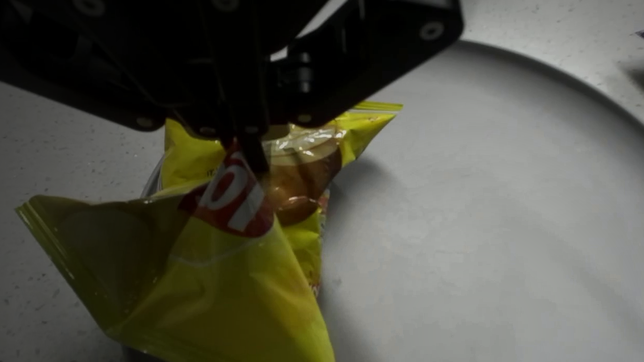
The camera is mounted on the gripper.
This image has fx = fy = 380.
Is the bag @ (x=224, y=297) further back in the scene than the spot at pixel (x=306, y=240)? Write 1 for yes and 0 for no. 0
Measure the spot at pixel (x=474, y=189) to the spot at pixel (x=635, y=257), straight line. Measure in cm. 7.3
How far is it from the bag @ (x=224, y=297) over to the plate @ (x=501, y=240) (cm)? 12.8
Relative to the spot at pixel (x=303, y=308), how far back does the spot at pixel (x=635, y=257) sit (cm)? 2.8
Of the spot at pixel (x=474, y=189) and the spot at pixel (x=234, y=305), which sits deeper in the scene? spot at pixel (x=474, y=189)
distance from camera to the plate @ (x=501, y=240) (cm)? 18.0
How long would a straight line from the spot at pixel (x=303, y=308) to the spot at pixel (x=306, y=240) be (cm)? 2.9
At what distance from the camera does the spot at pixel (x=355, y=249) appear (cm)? 18.1
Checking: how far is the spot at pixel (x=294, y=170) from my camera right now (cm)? 16.0
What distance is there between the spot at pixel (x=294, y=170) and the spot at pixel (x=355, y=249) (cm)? 5.1
